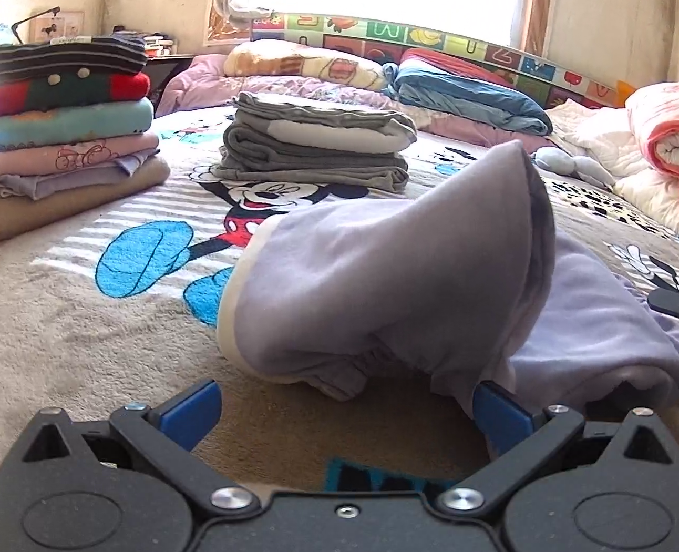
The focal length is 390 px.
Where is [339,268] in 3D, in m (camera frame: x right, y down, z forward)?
(0.000, -0.003, 0.150)

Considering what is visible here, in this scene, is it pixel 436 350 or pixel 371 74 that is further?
pixel 371 74

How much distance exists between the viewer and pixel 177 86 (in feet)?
4.201

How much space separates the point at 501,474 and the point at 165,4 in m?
2.218

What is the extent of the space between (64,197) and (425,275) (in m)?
0.382

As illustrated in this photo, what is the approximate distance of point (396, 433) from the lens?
171 millimetres

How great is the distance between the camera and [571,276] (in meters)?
0.204

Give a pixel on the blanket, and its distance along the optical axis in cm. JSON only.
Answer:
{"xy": [58, 333], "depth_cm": 19.1}

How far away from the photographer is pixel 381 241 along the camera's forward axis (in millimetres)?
143

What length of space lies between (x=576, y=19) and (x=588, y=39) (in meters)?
0.107

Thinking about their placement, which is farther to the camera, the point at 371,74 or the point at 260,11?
the point at 260,11

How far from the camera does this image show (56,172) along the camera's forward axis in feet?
1.037

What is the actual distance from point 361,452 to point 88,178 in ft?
1.262

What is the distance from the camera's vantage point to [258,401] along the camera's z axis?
177mm

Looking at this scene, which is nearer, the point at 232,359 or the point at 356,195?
the point at 232,359

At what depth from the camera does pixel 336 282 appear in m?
0.147

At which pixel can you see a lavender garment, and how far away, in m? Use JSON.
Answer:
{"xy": [399, 291], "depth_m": 0.140}

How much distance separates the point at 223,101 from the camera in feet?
3.950

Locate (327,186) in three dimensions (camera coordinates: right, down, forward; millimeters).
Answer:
(-15, -110, 472)
